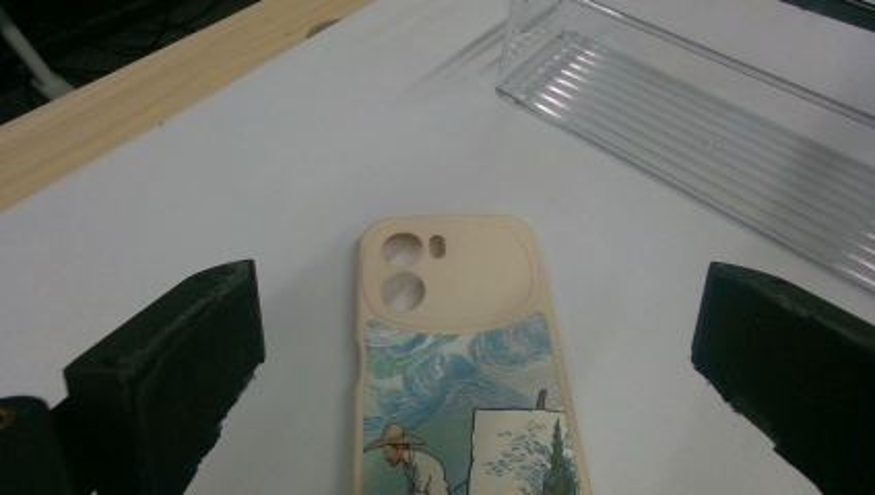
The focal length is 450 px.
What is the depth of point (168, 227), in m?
0.218
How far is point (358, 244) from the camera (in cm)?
21.7
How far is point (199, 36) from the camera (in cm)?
33.3
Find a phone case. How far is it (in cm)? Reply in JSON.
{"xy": [465, 427], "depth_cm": 16.3}
